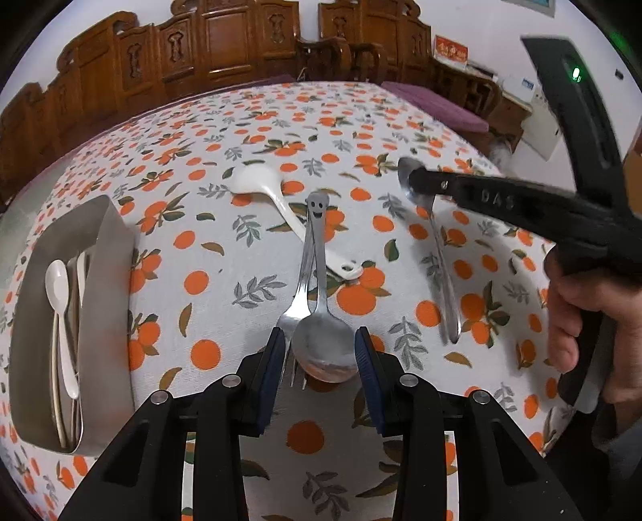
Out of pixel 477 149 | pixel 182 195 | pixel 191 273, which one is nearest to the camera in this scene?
pixel 191 273

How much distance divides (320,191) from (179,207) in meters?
0.144

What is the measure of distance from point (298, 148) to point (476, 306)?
0.263 meters

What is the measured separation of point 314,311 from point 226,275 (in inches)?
2.81

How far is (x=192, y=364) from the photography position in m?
0.136

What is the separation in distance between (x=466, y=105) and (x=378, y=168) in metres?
1.191

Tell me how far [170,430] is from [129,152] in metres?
0.456

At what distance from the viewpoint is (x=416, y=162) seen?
0.174 m

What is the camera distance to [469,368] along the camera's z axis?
0.469ft

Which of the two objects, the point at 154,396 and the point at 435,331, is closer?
the point at 154,396

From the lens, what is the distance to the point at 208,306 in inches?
6.29

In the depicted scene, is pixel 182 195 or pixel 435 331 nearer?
pixel 435 331

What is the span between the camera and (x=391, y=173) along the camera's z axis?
0.262 meters

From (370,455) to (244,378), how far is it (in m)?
0.095

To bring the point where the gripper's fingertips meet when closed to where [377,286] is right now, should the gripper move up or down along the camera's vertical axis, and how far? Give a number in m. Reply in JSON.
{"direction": "up", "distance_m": 0.025}

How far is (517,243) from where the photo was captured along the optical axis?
0.219 m

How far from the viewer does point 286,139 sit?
0.294m

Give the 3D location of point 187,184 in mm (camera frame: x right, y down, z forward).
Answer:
(-148, -98, 234)

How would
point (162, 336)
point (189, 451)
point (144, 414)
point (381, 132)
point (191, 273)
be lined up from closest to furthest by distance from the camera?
1. point (144, 414)
2. point (189, 451)
3. point (162, 336)
4. point (191, 273)
5. point (381, 132)

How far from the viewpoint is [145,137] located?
324 mm

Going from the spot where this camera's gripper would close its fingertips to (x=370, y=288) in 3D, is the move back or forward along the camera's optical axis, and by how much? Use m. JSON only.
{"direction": "forward", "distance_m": 0.045}

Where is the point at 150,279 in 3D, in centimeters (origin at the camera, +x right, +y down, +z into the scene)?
(-13.9, 0.6, 16.8)

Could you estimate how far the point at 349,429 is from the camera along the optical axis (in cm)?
12.2

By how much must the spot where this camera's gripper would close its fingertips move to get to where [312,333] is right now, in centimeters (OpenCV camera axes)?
(-0.4, 0.1, 1.1)

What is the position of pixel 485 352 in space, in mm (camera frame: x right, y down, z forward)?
(125, 60, 150)

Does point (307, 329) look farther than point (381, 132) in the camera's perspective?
No

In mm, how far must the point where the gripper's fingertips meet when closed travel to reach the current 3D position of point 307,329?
17
